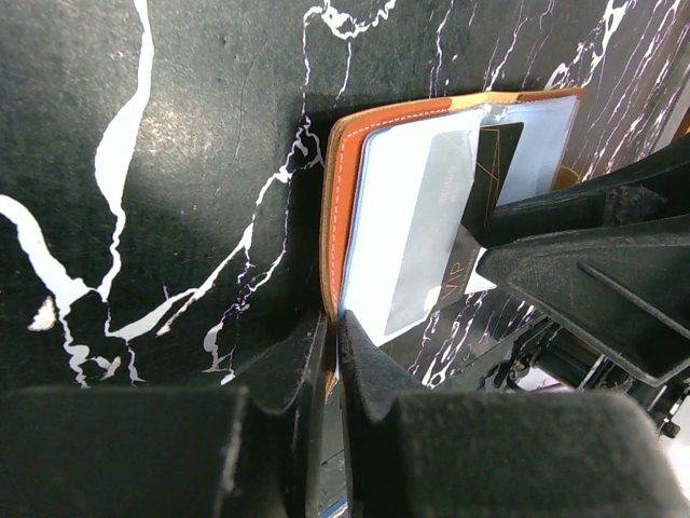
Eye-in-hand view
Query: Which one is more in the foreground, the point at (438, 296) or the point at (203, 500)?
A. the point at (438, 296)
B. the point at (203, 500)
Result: B.
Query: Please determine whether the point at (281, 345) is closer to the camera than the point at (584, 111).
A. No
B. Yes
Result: B.
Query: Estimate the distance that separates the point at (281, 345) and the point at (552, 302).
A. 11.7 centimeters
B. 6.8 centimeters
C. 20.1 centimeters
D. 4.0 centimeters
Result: A.
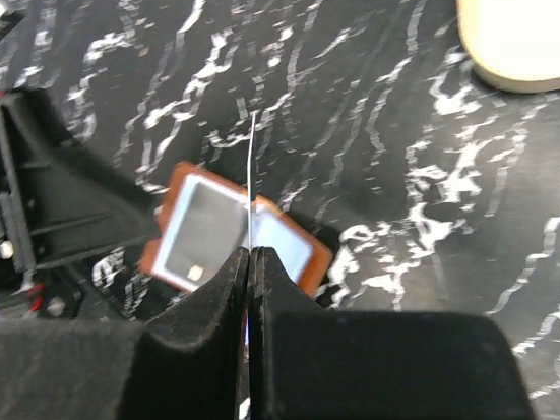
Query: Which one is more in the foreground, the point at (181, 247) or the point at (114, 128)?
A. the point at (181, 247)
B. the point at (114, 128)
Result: A.
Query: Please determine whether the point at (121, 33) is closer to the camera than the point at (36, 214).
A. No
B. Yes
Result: A.
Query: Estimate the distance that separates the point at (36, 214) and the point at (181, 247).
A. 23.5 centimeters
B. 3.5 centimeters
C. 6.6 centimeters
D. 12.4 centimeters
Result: D.
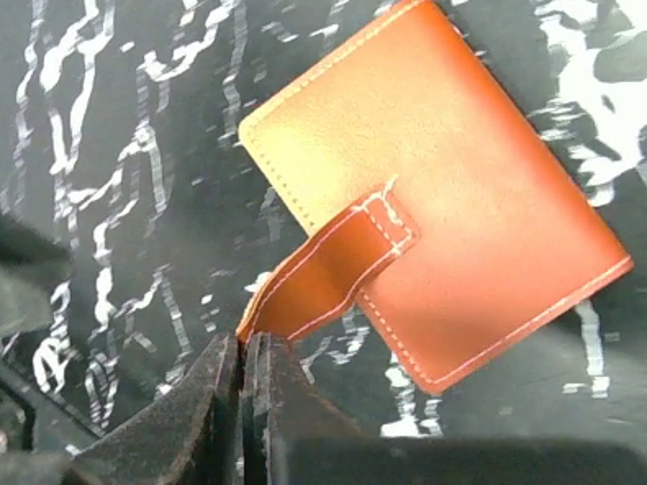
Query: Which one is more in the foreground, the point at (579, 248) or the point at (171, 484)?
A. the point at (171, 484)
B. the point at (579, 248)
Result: A.
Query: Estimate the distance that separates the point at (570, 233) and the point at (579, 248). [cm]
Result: 0.5 centimeters.
